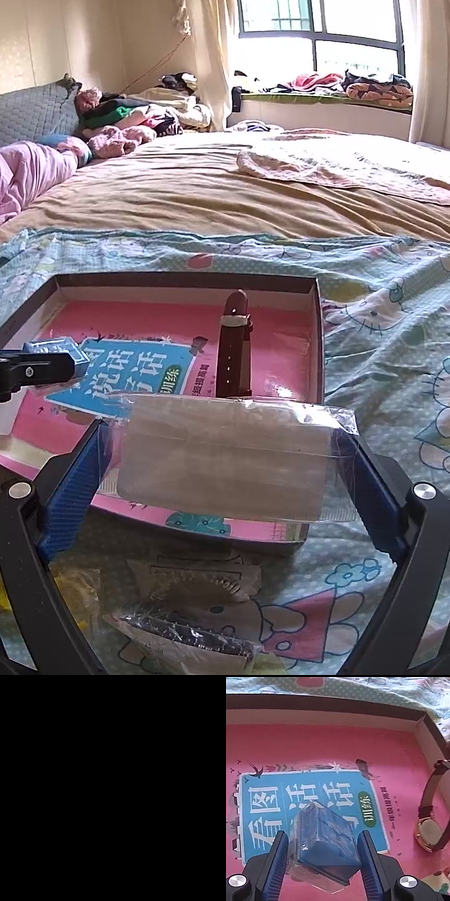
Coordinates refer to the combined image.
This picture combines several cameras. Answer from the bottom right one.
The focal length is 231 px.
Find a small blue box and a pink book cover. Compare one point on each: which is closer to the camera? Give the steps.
Small blue box: at (324, 848), depth ≈ 9.9 cm
Pink book cover: at (292, 746), depth ≈ 22.3 cm
Comparison: 9.9 < 22.3
Answer: small blue box
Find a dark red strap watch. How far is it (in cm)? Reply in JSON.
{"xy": [438, 806], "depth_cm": 22.8}
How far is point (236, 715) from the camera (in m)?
0.212
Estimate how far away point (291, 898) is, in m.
0.149
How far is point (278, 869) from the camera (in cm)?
9.5
